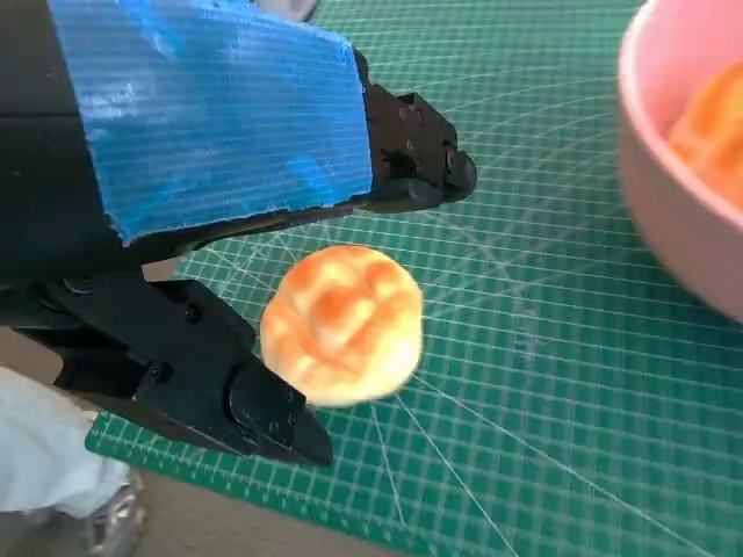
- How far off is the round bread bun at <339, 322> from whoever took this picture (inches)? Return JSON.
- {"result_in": 7.6}
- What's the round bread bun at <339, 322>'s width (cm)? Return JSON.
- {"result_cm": 7.4}
